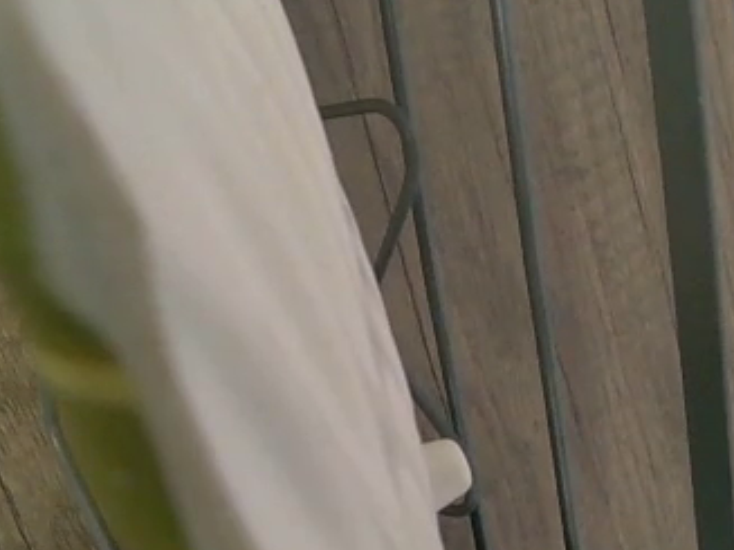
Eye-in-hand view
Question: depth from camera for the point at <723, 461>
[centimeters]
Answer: roughly 15.9 centimeters

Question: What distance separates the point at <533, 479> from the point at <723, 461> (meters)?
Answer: roughly 0.132 meters

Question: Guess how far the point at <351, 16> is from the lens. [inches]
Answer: roughly 9.5 inches

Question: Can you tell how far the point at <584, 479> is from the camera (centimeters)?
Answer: roughly 29.9 centimeters

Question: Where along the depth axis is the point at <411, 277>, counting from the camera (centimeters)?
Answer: roughly 25.6 centimeters

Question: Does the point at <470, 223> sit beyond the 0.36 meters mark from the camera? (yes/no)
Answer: no

